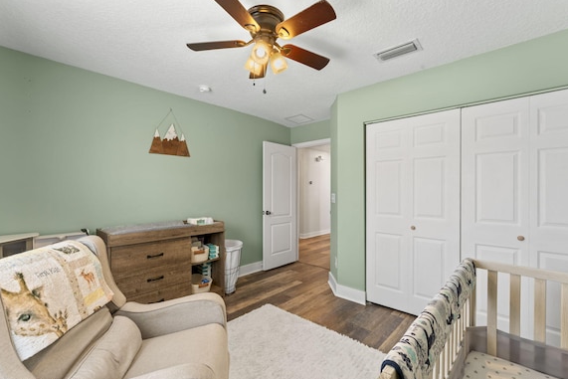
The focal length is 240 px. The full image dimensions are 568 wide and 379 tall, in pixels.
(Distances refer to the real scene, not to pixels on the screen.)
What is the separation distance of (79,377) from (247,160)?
2.99 m

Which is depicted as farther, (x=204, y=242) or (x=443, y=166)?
(x=204, y=242)

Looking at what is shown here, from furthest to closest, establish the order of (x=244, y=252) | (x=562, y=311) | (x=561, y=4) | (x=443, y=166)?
(x=244, y=252) > (x=443, y=166) > (x=561, y=4) > (x=562, y=311)

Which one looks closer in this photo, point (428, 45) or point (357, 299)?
point (428, 45)

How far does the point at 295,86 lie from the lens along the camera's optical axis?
2605 mm

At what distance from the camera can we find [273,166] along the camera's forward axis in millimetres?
3749

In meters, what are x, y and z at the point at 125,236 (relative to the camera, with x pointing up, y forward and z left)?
(-0.42, 2.17, 1.40)

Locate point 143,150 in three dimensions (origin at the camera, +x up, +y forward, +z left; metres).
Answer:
(0.43, 2.71, 1.54)

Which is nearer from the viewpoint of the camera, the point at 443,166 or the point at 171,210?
the point at 443,166

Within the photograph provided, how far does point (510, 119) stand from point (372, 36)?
1286 mm

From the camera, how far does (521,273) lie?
4.06ft

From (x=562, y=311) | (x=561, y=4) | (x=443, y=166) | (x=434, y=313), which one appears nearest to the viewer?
(x=434, y=313)

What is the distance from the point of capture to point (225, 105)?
3.32 metres

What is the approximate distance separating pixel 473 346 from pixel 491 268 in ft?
1.47

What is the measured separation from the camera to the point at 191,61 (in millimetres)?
2155

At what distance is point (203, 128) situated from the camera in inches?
125

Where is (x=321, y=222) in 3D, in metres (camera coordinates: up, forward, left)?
(-0.92, 6.57, -1.07)

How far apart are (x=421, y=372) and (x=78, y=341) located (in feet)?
4.45

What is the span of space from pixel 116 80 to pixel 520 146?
3725 millimetres

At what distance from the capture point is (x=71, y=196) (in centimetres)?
230

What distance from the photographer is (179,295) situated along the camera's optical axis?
2.48m

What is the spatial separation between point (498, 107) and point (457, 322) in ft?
5.78

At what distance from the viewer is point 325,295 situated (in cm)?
281
